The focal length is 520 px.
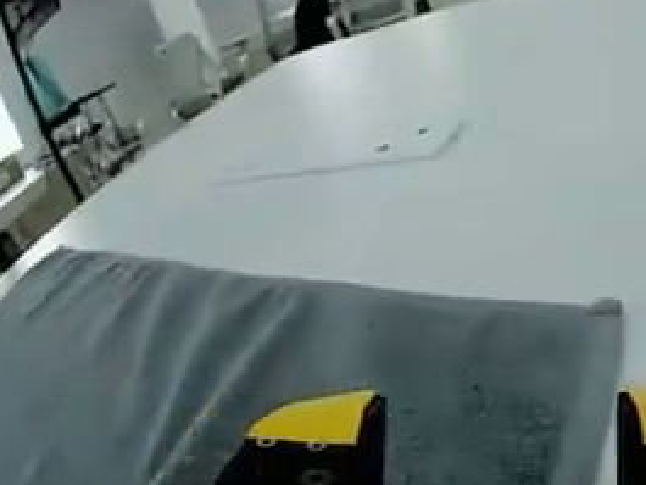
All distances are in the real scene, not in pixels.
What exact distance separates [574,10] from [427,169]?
0.37 meters

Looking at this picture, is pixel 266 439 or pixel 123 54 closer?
pixel 266 439

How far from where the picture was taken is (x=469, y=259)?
0.24 metres

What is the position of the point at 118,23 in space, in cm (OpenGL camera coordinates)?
(-224.1, 205.6, -466.6)

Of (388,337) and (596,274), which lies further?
(388,337)

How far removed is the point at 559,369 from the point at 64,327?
1.363ft

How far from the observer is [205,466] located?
0.21 meters

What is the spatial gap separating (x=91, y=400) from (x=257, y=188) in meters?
0.25

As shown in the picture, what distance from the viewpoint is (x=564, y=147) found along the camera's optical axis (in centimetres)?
28.3

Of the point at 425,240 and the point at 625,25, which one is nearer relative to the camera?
the point at 425,240

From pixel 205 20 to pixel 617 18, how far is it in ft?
13.94

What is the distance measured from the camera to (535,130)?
317 millimetres

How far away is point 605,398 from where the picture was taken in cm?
14.5

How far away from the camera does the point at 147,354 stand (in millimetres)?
316

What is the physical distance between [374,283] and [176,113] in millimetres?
3372

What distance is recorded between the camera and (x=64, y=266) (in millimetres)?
584

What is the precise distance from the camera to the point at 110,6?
4587 millimetres

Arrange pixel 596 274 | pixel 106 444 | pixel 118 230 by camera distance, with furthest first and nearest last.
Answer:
1. pixel 118 230
2. pixel 106 444
3. pixel 596 274

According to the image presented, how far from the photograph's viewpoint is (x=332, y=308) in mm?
264

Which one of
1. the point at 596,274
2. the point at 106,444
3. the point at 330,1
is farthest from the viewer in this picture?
the point at 330,1

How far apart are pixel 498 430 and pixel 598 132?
0.21 meters

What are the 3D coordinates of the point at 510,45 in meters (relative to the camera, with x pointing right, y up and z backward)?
(0.200, 0.217, -0.508)

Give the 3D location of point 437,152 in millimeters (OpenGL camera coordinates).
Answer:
(82, 65, -358)
